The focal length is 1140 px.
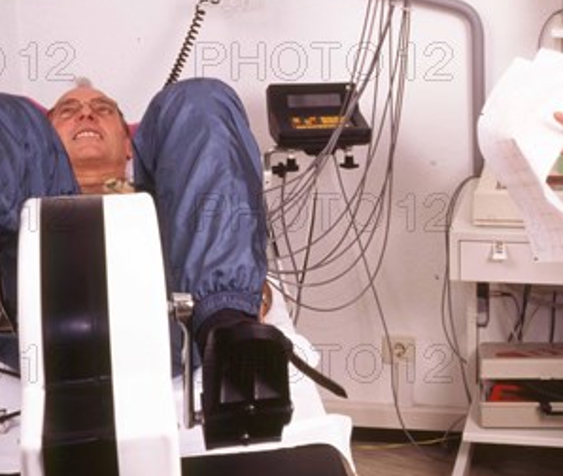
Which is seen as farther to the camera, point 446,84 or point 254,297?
point 446,84

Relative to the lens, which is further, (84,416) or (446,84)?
(446,84)

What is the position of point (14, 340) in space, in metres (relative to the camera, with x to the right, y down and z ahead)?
(-0.42, 0.16, 1.83)

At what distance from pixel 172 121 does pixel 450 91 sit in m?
1.09

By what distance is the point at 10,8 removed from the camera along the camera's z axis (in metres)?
3.01

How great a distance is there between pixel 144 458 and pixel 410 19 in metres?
1.94

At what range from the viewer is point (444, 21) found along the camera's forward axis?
2.74 m

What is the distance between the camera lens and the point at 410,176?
2861 mm

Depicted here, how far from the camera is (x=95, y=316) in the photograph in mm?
1063

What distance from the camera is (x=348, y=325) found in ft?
9.91

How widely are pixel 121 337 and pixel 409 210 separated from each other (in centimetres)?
190

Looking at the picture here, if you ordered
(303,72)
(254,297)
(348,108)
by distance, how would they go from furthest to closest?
1. (303,72)
2. (348,108)
3. (254,297)

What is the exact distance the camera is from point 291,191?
2.83m

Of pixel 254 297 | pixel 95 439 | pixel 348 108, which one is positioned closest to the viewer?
pixel 95 439

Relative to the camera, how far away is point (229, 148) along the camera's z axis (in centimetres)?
183

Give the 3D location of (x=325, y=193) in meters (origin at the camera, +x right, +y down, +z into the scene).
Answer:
(0.11, -0.11, 2.92)

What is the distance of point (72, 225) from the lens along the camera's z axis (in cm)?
111

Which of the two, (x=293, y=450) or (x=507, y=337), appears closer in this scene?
(x=293, y=450)

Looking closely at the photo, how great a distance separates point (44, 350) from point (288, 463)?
0.62m

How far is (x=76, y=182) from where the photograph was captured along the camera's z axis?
2142mm

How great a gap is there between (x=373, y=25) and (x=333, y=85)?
0.36 m

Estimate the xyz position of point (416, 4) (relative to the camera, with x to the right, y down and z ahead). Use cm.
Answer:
(33, -57, 274)

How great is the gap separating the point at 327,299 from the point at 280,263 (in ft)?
0.52
